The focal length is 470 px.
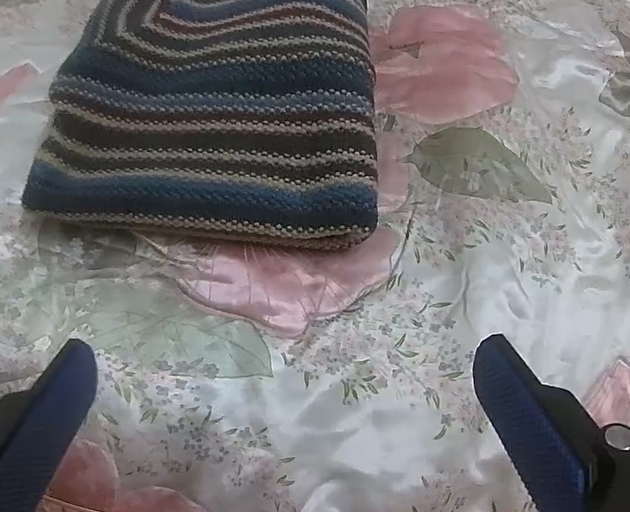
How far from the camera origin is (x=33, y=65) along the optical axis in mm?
411

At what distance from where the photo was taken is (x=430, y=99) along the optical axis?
38.6cm

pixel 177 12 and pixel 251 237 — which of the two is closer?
pixel 251 237

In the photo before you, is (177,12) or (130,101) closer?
(130,101)

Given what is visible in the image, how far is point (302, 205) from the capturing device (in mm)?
313

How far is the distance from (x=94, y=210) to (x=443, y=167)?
262 millimetres

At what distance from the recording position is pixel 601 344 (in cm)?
29.6

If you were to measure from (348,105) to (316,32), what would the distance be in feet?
0.23

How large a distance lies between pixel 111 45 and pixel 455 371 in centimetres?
34.6

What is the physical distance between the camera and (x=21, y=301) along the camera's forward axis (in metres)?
0.30

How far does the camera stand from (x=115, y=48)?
1.038 feet

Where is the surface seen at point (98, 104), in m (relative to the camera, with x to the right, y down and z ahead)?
(-0.161, -0.110, 0.311)

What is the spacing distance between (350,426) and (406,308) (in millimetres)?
87

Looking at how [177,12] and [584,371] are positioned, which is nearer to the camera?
[584,371]

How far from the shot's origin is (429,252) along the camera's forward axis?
0.33 m

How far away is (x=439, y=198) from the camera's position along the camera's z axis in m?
0.34

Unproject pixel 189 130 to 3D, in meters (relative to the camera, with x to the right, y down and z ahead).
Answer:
(-0.091, -0.091, 0.327)

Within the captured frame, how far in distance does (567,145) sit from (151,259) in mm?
358

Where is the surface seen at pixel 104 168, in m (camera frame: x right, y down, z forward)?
(-0.152, -0.061, 0.313)

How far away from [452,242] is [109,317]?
0.813 ft

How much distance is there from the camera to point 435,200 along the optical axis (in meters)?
0.35
